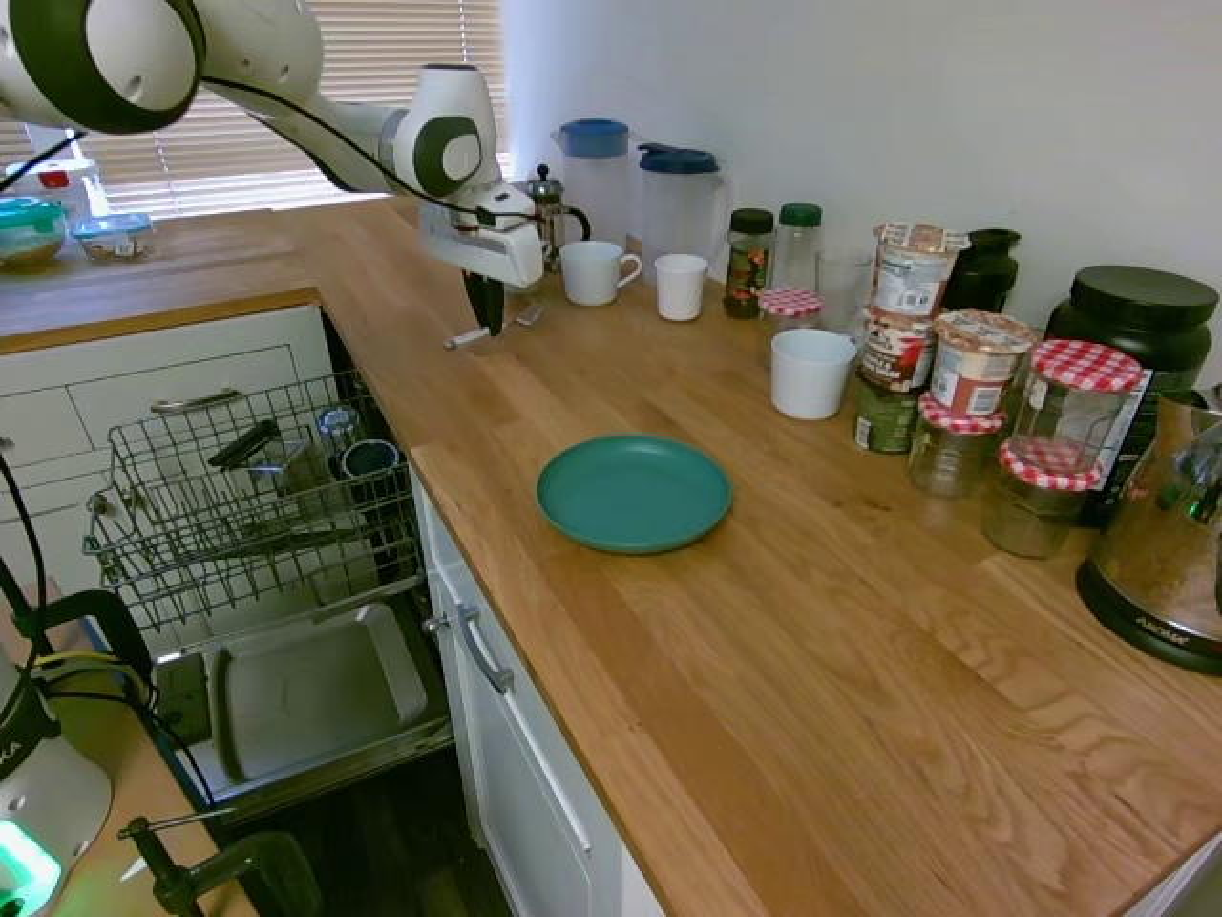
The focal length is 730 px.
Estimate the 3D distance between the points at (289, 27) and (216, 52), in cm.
6.2
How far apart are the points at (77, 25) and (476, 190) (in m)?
0.515
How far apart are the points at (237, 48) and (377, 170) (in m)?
0.260
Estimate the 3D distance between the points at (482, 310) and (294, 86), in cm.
44.7
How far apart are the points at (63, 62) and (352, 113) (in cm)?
43.3
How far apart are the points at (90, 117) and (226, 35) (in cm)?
14.9
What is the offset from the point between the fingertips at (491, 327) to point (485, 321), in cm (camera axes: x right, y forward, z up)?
-0.7, -1.0, 0.6
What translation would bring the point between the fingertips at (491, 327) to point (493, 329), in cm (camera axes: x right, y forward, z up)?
0.5, -1.4, -0.5
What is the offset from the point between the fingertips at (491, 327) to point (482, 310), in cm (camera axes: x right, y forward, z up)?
-1.0, -2.4, 2.0
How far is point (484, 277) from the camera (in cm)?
100.0
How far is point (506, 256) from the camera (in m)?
0.937
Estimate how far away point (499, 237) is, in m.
0.914
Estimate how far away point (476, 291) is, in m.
1.026
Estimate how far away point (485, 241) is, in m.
0.951
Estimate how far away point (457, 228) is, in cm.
94.8
